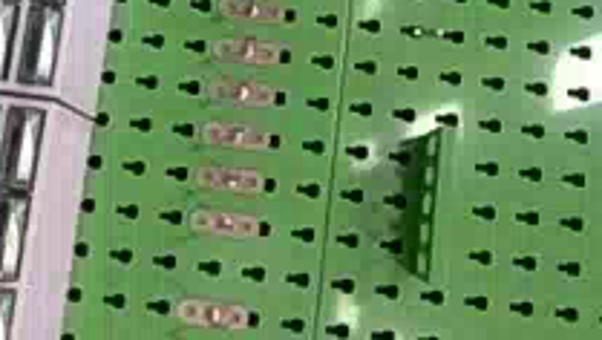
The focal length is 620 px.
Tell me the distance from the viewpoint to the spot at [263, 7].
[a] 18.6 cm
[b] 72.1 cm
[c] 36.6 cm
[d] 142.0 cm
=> b
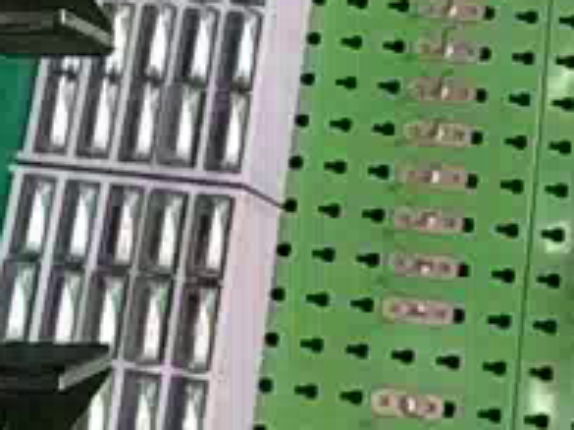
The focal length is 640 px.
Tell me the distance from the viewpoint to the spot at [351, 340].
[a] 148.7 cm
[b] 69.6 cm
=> b
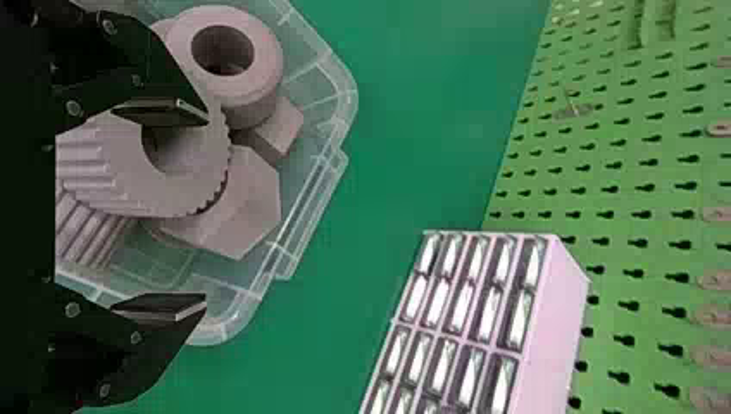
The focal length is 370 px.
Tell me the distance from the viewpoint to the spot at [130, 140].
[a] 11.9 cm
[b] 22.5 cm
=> b
